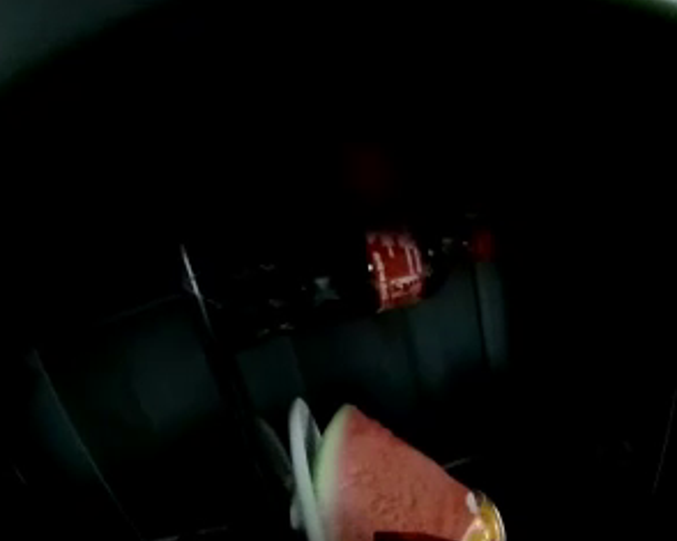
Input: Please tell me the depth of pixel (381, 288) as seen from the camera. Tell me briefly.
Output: From the lens, pixel (381, 288) is about 0.211 metres away.
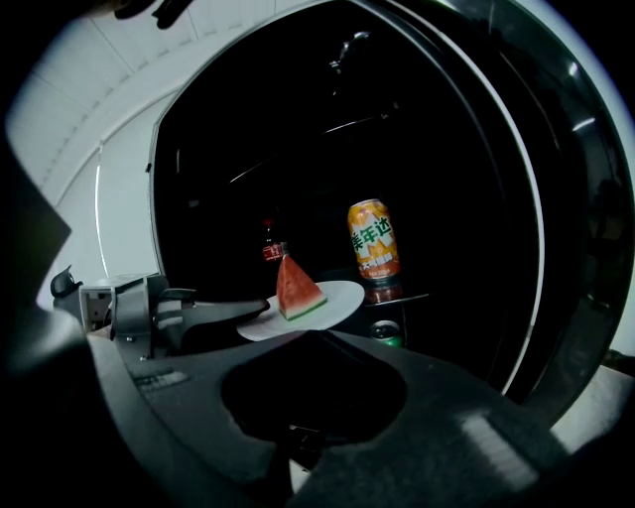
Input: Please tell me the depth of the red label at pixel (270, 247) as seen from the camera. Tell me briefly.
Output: From the lens, the red label at pixel (270, 247) is about 0.297 metres away.
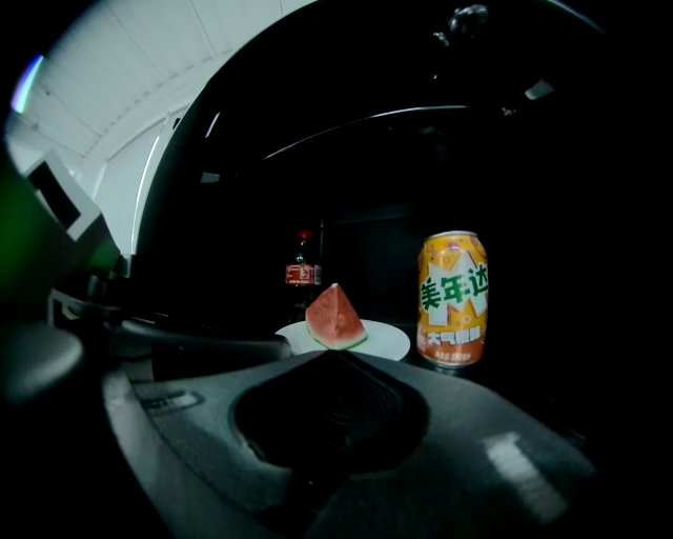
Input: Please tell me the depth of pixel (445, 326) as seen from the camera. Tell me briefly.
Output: From the lens, pixel (445, 326) is about 0.106 metres away.
